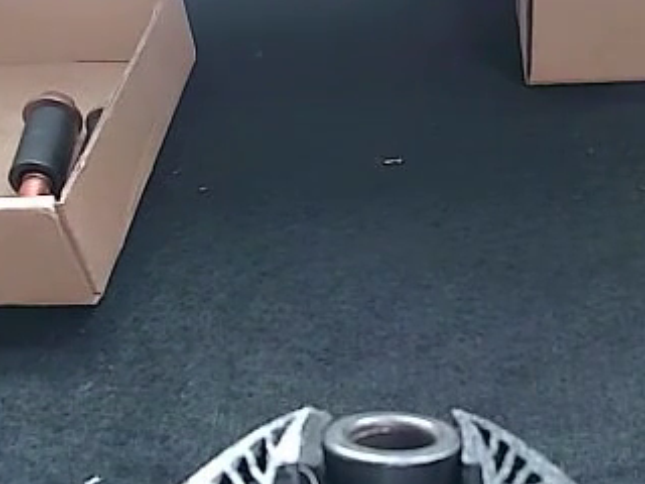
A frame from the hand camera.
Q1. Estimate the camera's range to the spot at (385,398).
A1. It's about 10.5 in away.

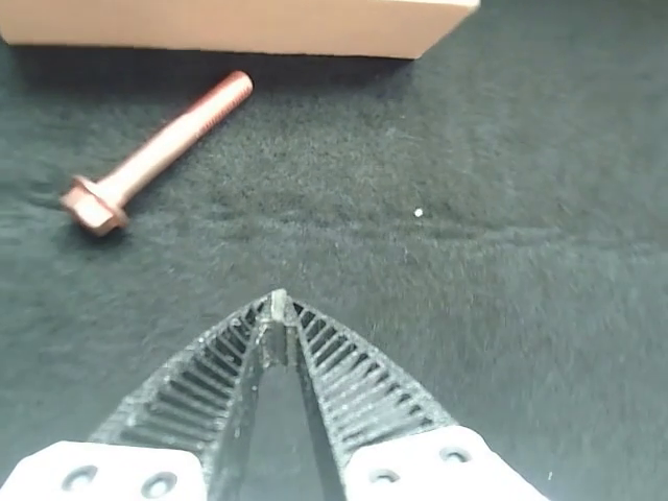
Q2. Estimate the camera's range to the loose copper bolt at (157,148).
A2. It's about 5.6 in away.

